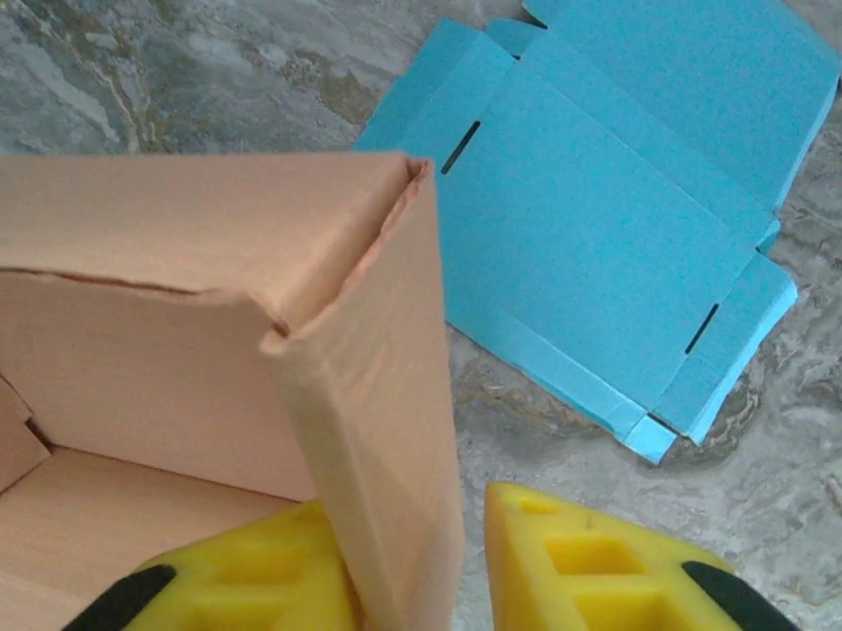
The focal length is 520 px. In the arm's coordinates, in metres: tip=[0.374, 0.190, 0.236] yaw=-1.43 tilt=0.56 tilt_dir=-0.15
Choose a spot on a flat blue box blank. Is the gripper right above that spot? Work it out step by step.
Flat blue box blank: pixel (620, 197)
Where the gripper would land: (362, 409)
Gap right in the image ≈ 0.160 m
Gap up in the image ≈ 0.128 m
Image right, in the arm's axes = (cos(yaw), sin(yaw)) = (cos(-1.43), sin(-1.43)) = (0.140, -0.990)
Image up, in the arm's axes = (-sin(yaw), cos(yaw)) = (0.990, 0.140)
Move = gap right · image right + gap up · image up = 0.160 · (0.140, -0.990) + 0.128 · (0.990, 0.140) = (0.149, -0.140) m
Target = tip + move = (0.374, 0.190) + (0.149, -0.140) = (0.523, 0.050) m
Distance to move = √(0.149² + (-0.140)²) = 0.204 m
Lined up (within 0.02 m)? 0.204 ≥ 0.02, so no
